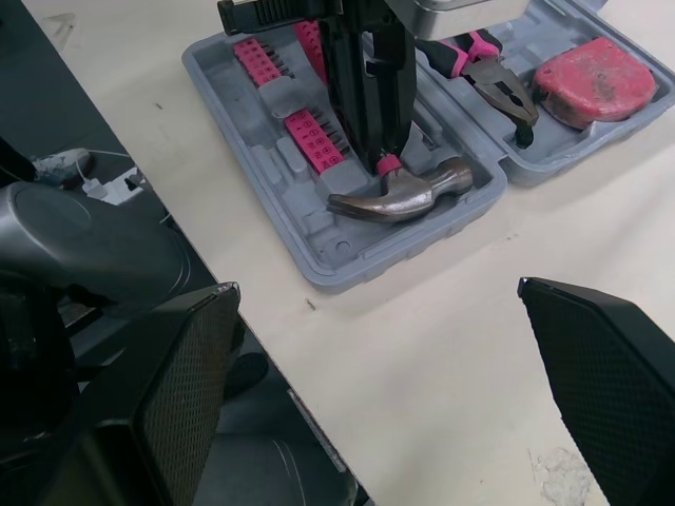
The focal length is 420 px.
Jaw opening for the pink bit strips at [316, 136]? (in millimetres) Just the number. 18
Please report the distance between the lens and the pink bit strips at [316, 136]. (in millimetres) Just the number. 244
